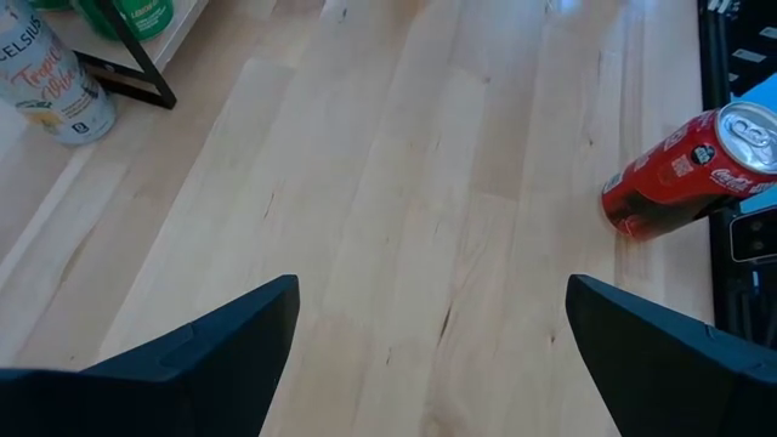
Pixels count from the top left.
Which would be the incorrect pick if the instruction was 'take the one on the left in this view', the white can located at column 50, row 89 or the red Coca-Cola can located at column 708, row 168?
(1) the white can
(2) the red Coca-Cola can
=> 2
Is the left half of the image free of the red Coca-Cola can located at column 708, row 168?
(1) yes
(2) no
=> 1
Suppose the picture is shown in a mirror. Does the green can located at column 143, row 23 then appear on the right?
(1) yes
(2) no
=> 1
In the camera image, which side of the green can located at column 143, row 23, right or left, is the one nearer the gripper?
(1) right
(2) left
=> 1
